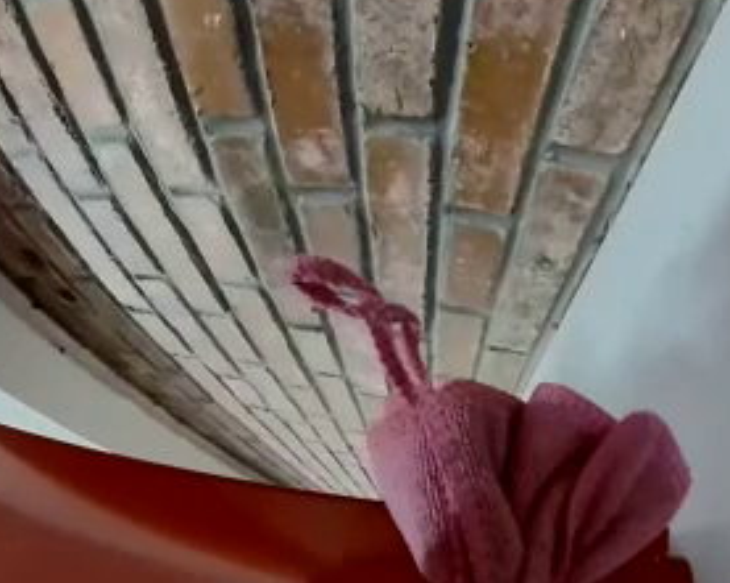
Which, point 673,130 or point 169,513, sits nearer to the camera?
point 169,513

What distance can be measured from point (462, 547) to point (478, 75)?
0.781 ft

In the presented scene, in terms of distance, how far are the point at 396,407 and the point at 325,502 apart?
4.4 cm

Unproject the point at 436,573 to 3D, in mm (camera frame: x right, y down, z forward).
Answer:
(14, 67, 80)

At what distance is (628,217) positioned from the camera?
0.23 meters

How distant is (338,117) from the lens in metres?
0.27

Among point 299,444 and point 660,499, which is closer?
point 660,499

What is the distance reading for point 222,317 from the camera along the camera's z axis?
516mm

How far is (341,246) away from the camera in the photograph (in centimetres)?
36.8

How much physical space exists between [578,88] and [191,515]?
0.897 feet

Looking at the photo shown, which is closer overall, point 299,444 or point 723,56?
point 723,56

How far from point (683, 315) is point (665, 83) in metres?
0.14

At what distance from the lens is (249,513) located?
0.12 metres

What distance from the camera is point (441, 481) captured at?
3.45 inches

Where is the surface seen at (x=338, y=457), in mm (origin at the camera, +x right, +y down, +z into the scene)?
(-84, 419, 995)

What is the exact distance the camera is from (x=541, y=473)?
87mm

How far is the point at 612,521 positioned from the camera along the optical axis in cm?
7.8

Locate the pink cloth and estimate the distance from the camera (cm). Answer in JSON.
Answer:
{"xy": [525, 489], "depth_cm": 8.6}
